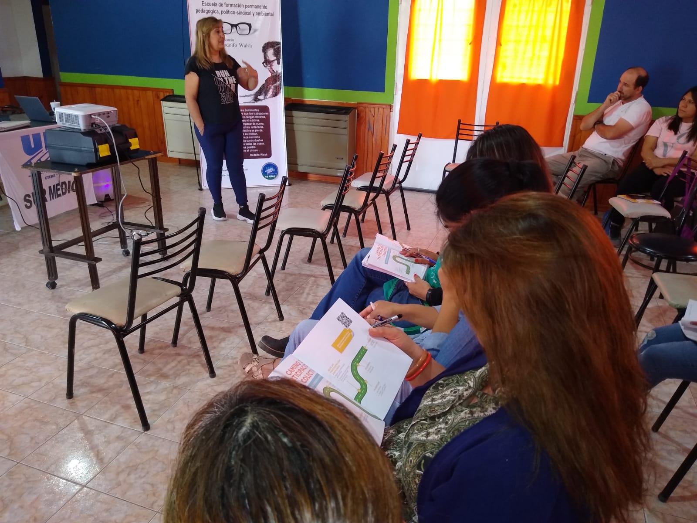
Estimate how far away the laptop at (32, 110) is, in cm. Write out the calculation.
Endpoints: (15, 96), (55, 121)
True span ≈ 36.2 cm
Span in the image = √((55 - 15)² + (121 - 96)²) = 47 px
Focal length ≈ 500 px
Distance = focal length · true span / span in the image = 500 · 36.2 / 47 = 385.1 cm
